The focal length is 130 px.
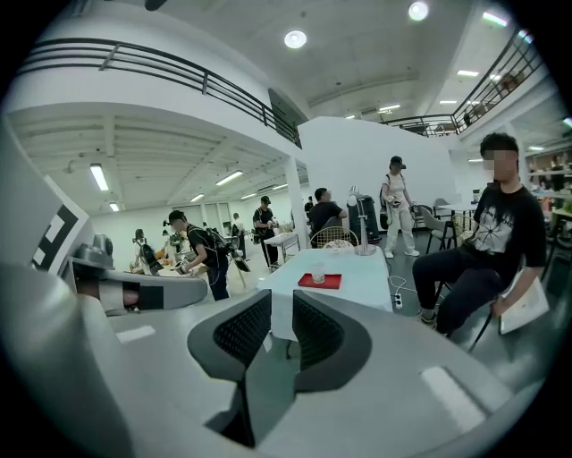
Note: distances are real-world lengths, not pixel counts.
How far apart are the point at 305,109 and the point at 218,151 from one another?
14.410 feet

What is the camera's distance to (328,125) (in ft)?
10.39

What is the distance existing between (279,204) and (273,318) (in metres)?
5.29

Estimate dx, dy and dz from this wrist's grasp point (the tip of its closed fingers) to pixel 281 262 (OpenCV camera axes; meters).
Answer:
(-0.073, 0.748, 2.751)

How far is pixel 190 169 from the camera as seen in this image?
2974 millimetres

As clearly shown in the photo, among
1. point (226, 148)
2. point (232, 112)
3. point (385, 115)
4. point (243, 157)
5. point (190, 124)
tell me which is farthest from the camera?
point (385, 115)

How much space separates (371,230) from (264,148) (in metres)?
2.77

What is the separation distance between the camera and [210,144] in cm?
222.8

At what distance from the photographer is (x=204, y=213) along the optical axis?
17.083 ft

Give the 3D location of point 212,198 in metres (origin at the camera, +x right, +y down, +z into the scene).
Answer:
(-3.052, -1.150, 5.249)

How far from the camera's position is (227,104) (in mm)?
1624

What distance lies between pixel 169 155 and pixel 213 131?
135.9 cm

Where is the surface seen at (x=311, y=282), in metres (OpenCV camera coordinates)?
(0.128, 0.273, 0.615)

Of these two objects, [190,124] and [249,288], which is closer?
[190,124]

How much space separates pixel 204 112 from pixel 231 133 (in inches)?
20.61

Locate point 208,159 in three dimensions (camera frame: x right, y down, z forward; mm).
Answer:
(-1643, -1421, 2534)

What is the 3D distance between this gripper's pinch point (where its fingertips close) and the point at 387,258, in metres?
2.52

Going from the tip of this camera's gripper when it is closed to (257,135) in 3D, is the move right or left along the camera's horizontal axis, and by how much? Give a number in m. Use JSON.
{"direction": "left", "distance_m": 0.481}

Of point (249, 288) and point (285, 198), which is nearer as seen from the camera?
point (249, 288)

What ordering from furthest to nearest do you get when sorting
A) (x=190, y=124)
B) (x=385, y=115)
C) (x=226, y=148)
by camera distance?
(x=385, y=115)
(x=226, y=148)
(x=190, y=124)

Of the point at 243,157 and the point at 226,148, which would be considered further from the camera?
the point at 243,157

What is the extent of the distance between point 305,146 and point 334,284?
4082 millimetres

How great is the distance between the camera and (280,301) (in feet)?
1.91

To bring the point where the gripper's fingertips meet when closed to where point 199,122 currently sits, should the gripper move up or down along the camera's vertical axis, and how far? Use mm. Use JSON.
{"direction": "up", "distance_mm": 1377}

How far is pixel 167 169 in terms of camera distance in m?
2.53

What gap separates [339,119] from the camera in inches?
117.34

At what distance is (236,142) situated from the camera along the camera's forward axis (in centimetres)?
208.4
